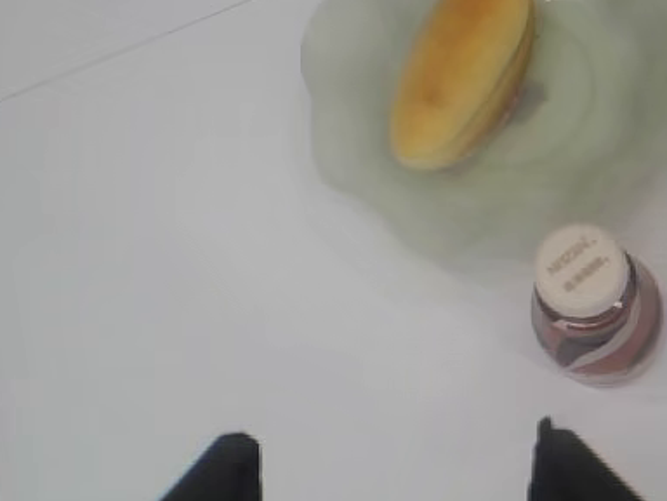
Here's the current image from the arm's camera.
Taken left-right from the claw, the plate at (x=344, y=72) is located 0.024 metres to the left.
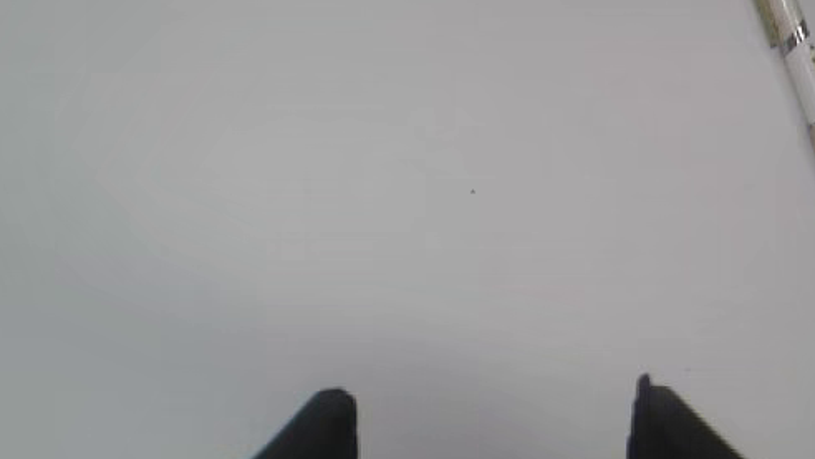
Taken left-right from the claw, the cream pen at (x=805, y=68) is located 0.124 metres to the right.
